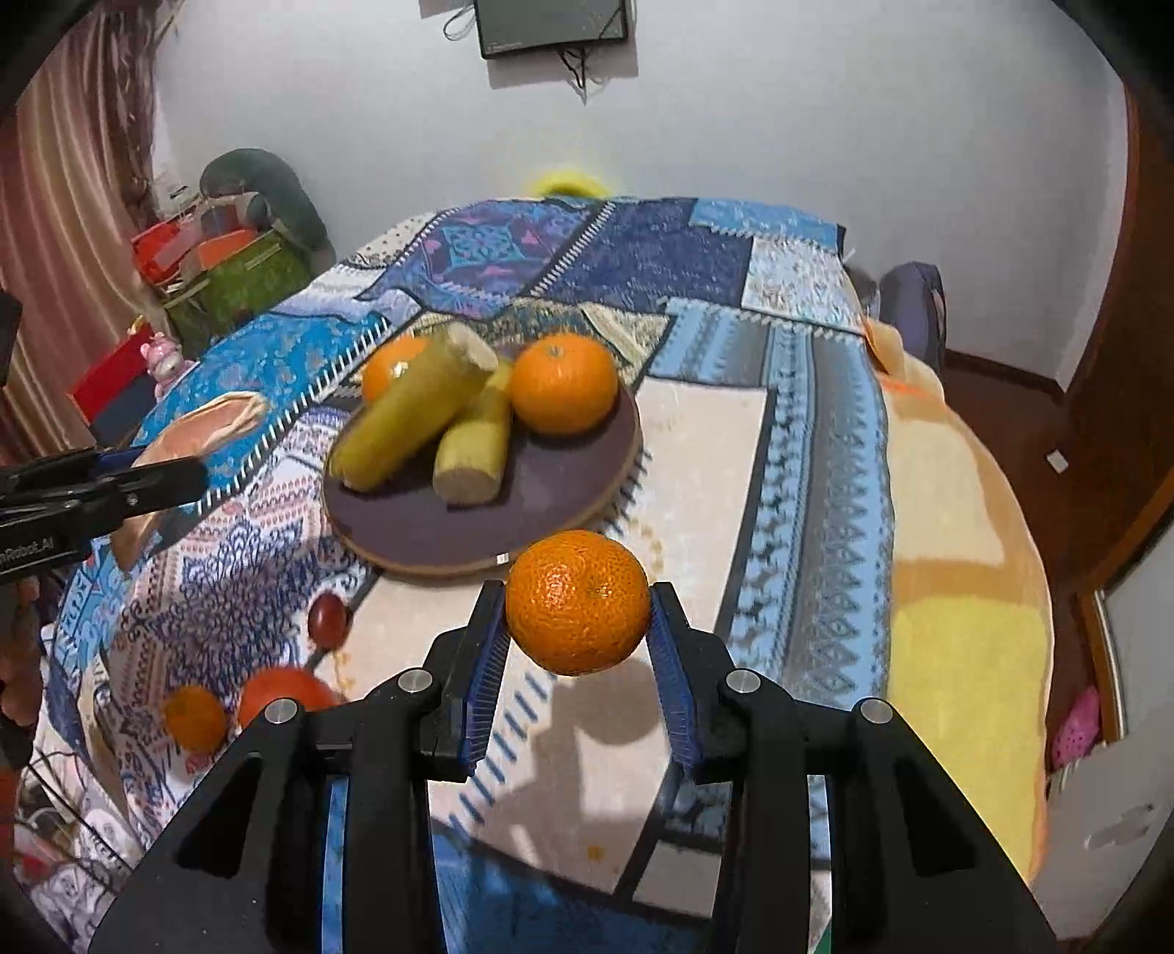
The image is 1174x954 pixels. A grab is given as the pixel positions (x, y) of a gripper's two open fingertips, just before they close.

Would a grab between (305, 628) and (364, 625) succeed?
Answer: Yes

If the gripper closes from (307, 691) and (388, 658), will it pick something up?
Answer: No

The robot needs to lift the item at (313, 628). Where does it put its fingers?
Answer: [[305, 622], [365, 629]]

